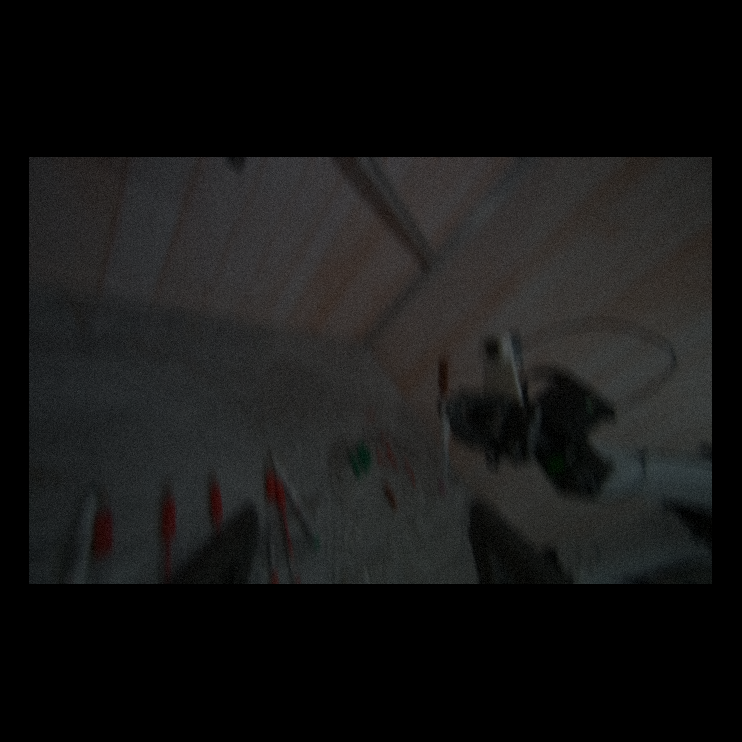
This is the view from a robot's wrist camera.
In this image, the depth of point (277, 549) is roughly 27.9 cm.
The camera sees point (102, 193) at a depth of 29.0 cm.
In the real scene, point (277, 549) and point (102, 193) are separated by 45.2 cm, point to point.
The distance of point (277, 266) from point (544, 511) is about 97.4 cm.
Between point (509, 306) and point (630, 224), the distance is 30.3 cm.
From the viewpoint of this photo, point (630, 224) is 60.2 cm away.
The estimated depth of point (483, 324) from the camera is 77.2 cm.
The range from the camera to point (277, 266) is 50.4 cm.
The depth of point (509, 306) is 73.6 cm.
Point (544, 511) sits 72.7 cm from the camera.
